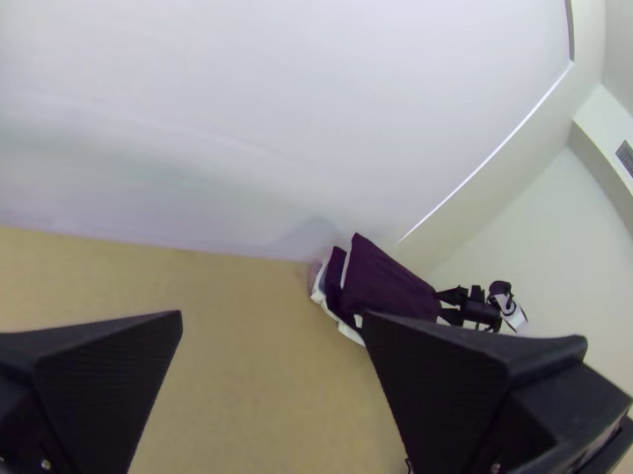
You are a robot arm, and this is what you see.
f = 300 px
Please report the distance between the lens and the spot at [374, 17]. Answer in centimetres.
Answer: I'd estimate 42.9 centimeters.
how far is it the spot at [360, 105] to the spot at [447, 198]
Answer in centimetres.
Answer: It comes to 69.3 centimeters.
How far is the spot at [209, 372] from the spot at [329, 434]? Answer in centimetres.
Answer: Around 27.9 centimeters.
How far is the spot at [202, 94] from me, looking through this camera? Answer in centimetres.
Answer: Roughly 42.9 centimeters.
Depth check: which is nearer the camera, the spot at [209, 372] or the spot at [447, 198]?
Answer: The spot at [209, 372] is the nearer one.
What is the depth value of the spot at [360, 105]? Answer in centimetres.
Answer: 59.7 centimeters or so.
